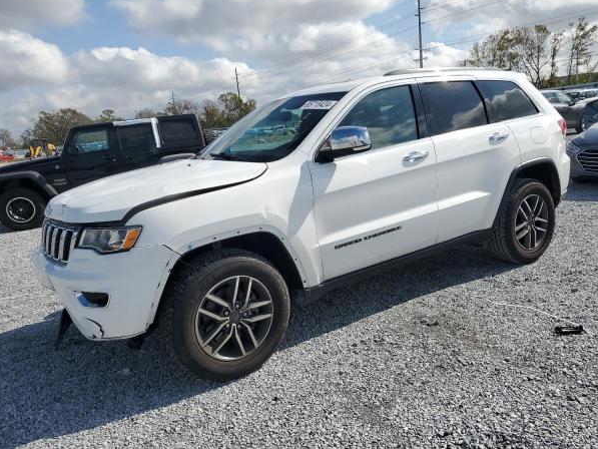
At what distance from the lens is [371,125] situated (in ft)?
11.0

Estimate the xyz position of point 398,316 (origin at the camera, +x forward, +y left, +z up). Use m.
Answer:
(3.50, -0.76, -0.71)

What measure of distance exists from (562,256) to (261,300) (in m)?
3.25

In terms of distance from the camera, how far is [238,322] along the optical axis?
110 inches

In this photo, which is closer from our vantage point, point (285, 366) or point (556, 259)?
point (285, 366)

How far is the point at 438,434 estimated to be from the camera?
7.20 ft

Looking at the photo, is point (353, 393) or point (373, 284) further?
point (373, 284)

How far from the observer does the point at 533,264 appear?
432cm

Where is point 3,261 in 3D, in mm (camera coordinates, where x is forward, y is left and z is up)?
(6451, 4163, -515)

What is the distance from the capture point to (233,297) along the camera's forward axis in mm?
2745

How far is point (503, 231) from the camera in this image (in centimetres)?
403

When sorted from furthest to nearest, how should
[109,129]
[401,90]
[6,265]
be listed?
[109,129] → [6,265] → [401,90]

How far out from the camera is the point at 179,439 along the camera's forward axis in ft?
7.70

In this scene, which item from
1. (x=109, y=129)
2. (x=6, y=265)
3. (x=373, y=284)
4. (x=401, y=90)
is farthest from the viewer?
(x=109, y=129)

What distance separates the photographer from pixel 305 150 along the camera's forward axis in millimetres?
3023

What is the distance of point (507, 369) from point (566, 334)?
0.64 metres

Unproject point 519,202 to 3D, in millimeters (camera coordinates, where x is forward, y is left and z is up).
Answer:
(4037, -1958, 191)

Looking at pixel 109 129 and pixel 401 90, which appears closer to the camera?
pixel 401 90

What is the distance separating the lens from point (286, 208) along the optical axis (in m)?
2.86

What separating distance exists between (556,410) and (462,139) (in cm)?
213

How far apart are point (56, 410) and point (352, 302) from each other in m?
2.24

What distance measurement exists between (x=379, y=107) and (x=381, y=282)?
1.62 meters

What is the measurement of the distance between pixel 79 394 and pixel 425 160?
284 cm
